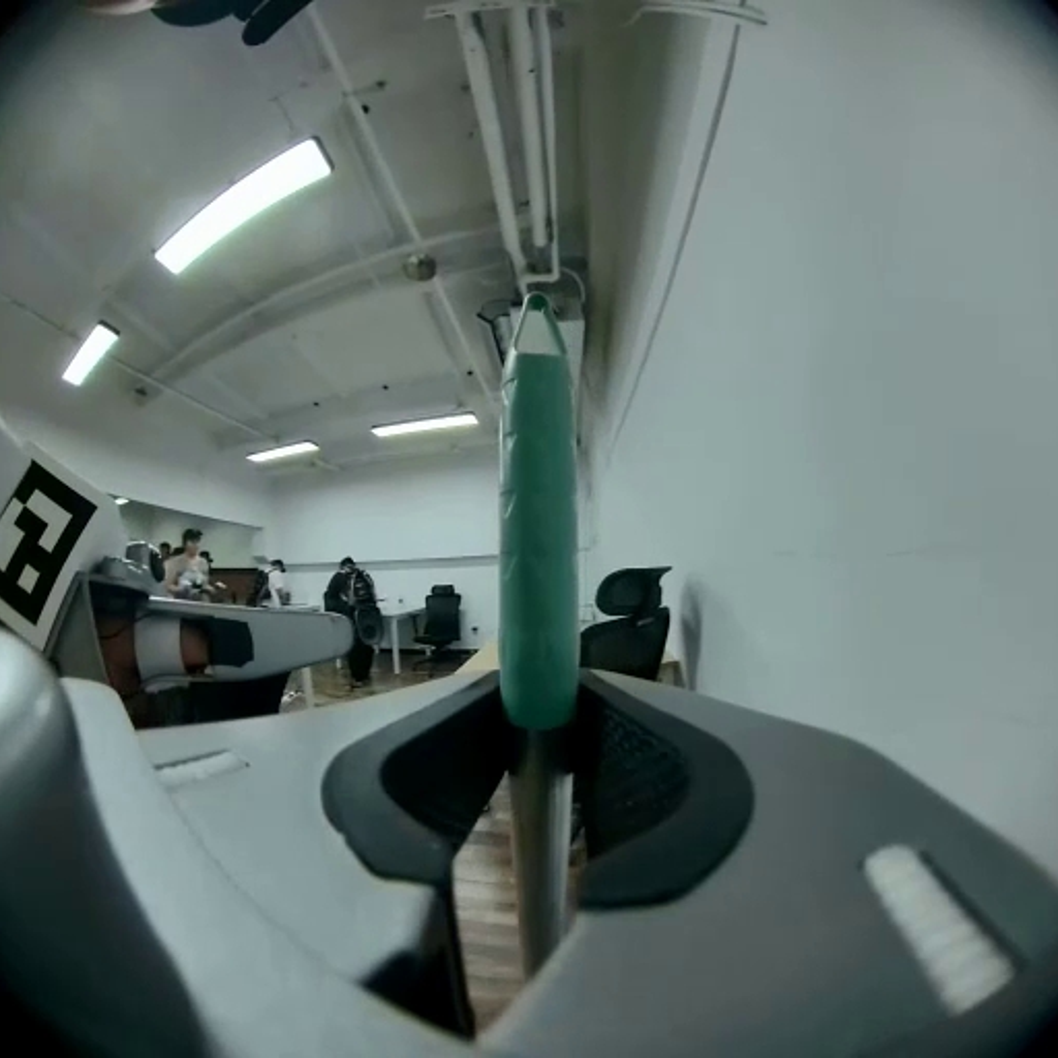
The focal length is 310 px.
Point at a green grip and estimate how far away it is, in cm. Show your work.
Position in the image: (538, 517)
Opposite edges: (501, 512), (575, 512)
Span in pixels = 575 - 501 = 74 px
True span ≈ 2.2 cm
Depth = focal length * true span / span in pixels = 310 * 2.2 / 74 = 9.2 cm
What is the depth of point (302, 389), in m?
2.901
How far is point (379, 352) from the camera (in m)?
2.677
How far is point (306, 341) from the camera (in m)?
2.301
